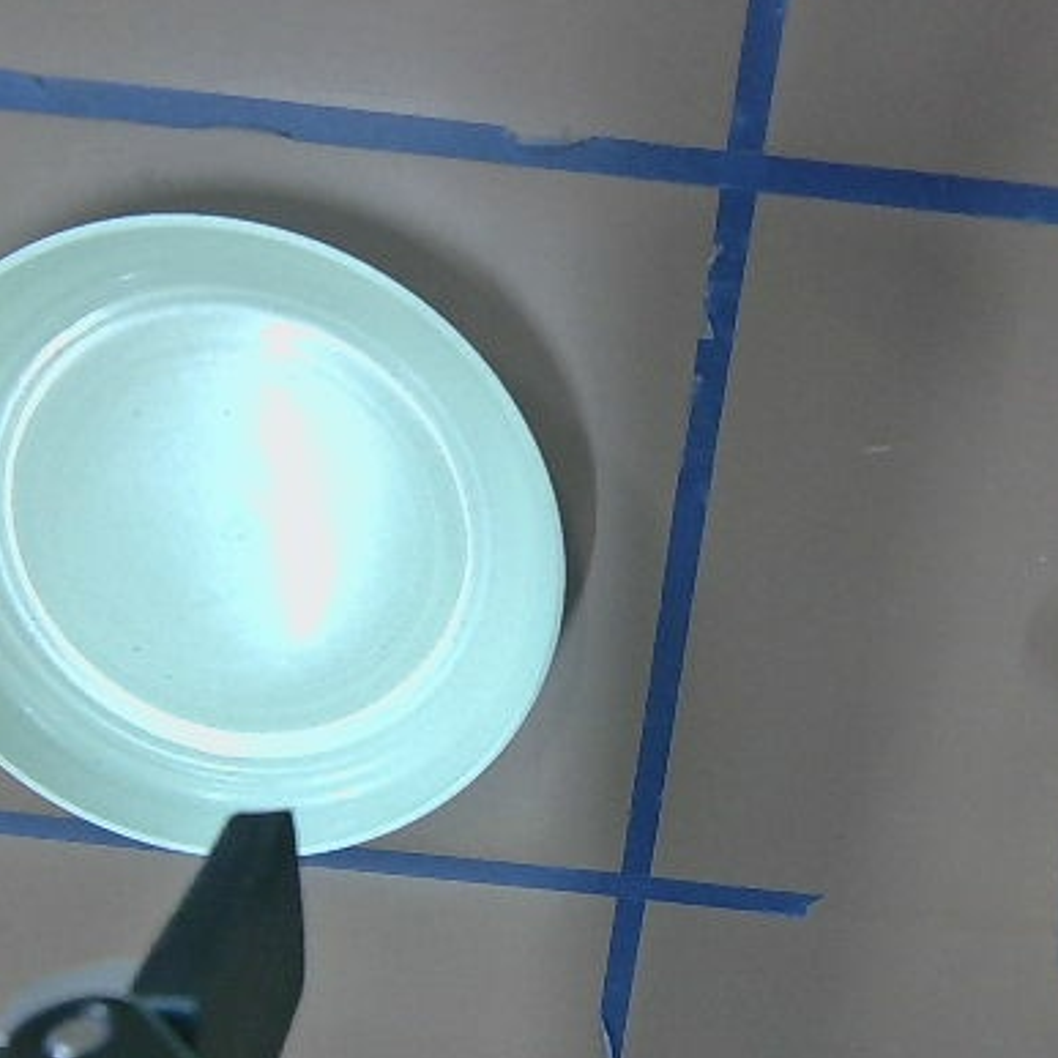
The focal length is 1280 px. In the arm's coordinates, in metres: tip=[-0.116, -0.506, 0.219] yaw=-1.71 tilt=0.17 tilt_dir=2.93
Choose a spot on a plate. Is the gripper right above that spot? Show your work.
Plate: pixel (217, 518)
Where the gripper would land: (651, 385)
Offset right in the picture ≈ -0.128 m
Offset up in the picture ≈ -0.037 m
Picture right, in the arm's axes = (cos(yaw), sin(yaw)) = (cos(-1.71), sin(-1.71)) = (-0.139, -0.990)
Picture up, in the arm's axes = (-sin(yaw), cos(yaw)) = (0.990, -0.139)
Move = offset right × picture right + offset up × picture up = -0.128 × (-0.139, -0.990) + (-0.037) × (0.990, -0.139) = (-0.019, 0.132) m
New position = tip + move = (-0.116, -0.506) + (-0.019, 0.132) = (-0.135, -0.374) m
Distance to move = √((-0.019)² + 0.132²) = 0.133 m
Lined up (within 0.02 m)? 0.133 ≥ 0.02, so no
